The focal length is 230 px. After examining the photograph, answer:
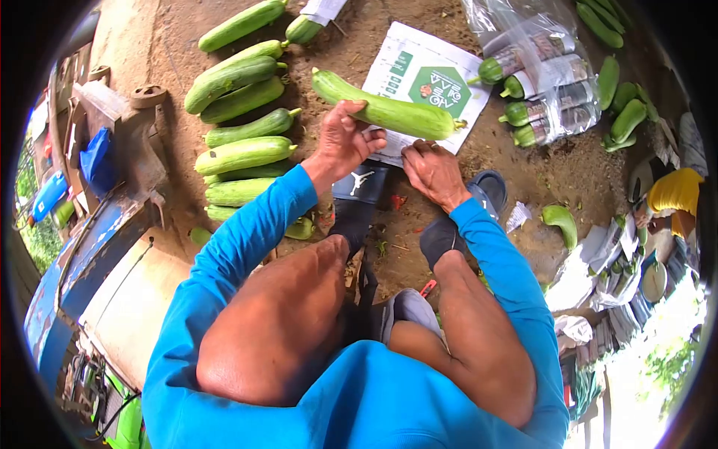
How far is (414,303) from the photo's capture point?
0.500 meters

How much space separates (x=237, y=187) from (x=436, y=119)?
42.1cm

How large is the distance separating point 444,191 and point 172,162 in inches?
32.39

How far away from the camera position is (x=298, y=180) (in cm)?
31.9

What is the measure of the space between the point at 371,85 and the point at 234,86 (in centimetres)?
26.7

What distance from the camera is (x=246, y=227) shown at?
0.936 feet

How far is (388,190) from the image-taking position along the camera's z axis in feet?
1.764

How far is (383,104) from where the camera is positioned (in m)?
0.299

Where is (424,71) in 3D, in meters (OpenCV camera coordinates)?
(0.116, -0.311, 0.347)

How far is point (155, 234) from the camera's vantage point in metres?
0.768

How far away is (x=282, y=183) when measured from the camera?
0.312 m

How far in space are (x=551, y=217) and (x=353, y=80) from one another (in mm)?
559

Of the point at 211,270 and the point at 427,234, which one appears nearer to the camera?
the point at 211,270

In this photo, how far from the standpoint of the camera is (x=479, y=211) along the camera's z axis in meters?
0.366

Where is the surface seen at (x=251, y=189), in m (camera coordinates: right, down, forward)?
(-0.242, -0.097, 0.443)

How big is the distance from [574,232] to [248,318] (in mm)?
751

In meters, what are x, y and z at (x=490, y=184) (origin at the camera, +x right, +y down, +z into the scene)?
(0.271, -0.107, 0.428)

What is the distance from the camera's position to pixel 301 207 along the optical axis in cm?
33.7

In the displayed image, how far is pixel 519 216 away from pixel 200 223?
3.379 ft
